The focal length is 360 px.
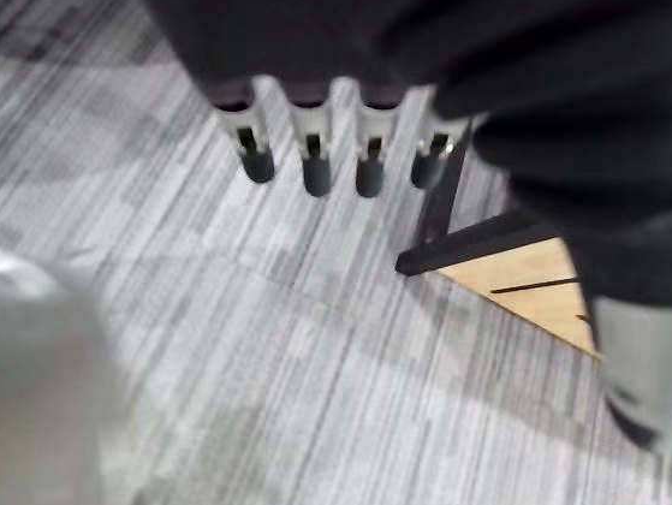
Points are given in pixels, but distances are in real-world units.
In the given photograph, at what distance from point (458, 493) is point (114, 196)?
740 mm

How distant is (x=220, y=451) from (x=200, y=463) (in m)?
0.03

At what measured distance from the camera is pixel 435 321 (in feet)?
2.21

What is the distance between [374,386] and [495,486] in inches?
12.67

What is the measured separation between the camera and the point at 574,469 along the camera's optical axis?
0.73 meters

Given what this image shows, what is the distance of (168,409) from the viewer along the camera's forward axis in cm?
49.5

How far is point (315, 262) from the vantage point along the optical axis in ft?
2.00

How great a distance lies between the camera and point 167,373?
0.50 m

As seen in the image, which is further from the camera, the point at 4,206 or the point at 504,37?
the point at 4,206

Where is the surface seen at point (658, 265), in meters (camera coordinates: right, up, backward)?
(0.072, -0.003, -0.077)

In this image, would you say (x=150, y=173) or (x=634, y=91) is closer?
(x=634, y=91)

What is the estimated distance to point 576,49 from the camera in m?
0.06

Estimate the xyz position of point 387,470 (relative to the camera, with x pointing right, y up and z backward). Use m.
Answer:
(0.087, -0.364, -0.583)

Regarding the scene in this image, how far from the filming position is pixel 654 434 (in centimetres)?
11.3

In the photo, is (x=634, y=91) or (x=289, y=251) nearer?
(x=634, y=91)

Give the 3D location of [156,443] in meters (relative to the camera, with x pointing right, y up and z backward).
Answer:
(-0.237, -0.253, -0.481)

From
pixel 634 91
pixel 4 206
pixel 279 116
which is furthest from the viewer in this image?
pixel 279 116

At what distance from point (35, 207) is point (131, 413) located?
0.29 m

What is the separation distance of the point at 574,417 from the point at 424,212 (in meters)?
0.57

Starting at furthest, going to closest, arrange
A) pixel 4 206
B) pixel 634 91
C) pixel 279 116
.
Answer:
pixel 279 116
pixel 4 206
pixel 634 91

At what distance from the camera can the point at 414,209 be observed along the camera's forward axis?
707mm

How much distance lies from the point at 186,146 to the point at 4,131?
217 mm

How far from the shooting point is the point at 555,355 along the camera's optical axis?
0.77m
